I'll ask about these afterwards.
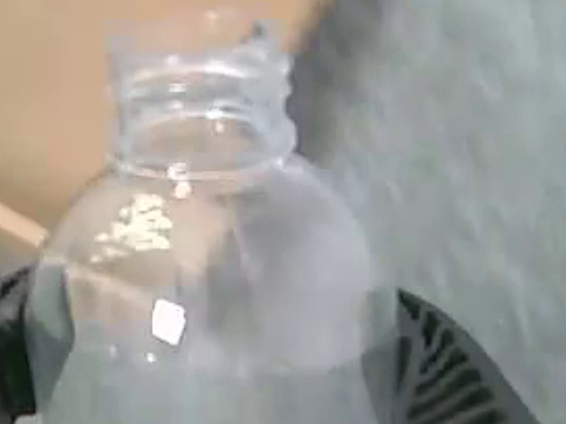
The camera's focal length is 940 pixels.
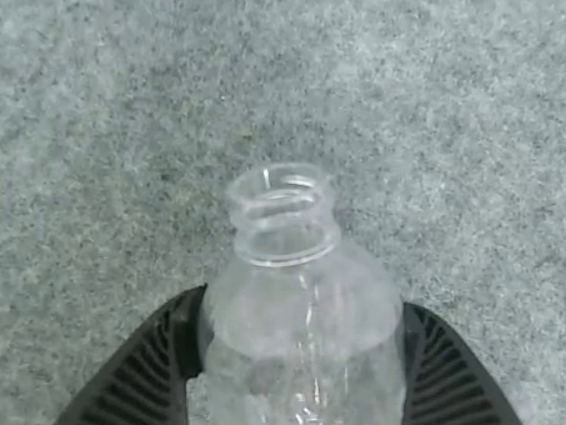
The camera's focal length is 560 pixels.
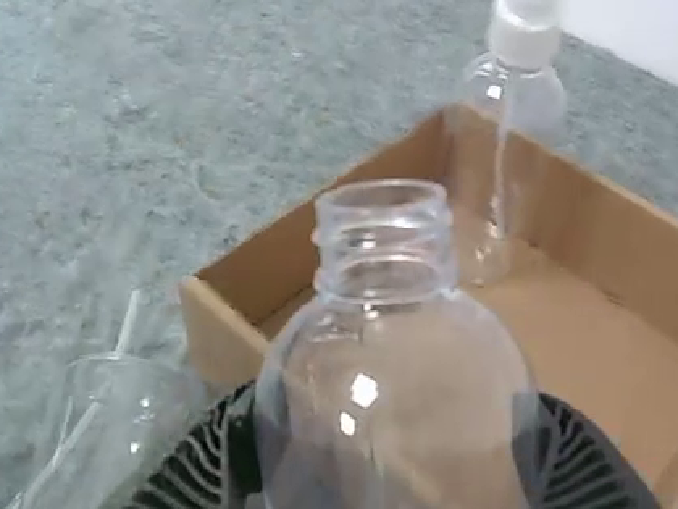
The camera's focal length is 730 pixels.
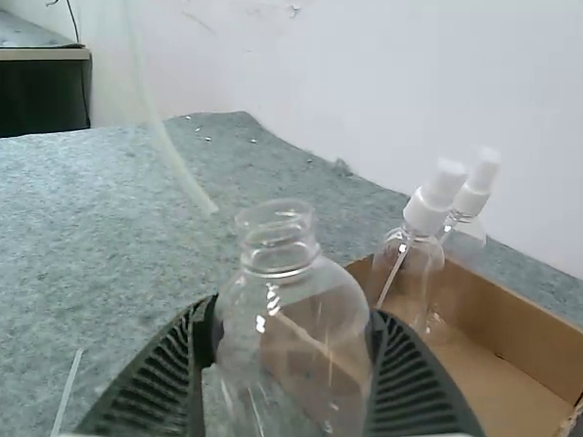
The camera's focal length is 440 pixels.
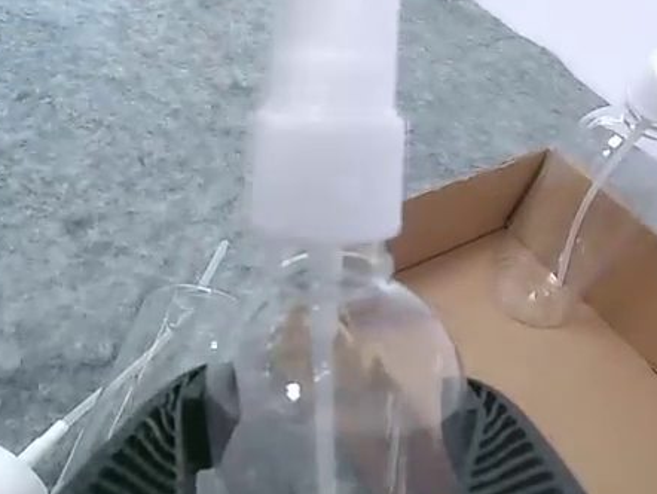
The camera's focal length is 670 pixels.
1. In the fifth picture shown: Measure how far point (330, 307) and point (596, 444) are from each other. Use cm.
about 19.0 cm
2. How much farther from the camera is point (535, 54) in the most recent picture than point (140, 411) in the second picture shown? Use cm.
37.3 cm
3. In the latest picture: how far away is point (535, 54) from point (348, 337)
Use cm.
about 42.1 cm
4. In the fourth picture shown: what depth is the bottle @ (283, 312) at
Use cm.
about 11.4 cm
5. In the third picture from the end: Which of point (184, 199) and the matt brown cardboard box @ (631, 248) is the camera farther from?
point (184, 199)
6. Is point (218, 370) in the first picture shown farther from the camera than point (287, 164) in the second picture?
no
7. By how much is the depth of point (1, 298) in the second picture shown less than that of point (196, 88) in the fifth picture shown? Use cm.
16.7 cm
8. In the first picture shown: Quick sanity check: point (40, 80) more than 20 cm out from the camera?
yes
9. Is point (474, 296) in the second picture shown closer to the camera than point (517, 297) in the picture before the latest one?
yes
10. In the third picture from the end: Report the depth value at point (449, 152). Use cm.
about 29.1 cm
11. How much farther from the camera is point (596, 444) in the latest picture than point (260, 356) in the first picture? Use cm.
14.3 cm
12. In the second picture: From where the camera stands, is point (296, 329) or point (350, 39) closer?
point (296, 329)
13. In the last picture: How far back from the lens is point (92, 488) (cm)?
about 9.1 cm
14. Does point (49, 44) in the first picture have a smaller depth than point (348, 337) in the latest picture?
no
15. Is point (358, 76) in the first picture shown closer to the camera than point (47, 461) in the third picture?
no
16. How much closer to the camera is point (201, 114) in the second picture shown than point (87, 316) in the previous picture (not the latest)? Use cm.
13.1 cm
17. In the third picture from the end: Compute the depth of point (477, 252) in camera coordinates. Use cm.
about 30.1 cm
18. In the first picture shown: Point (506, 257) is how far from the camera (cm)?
about 29.6 cm
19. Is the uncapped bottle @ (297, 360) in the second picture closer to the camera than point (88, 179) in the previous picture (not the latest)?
yes
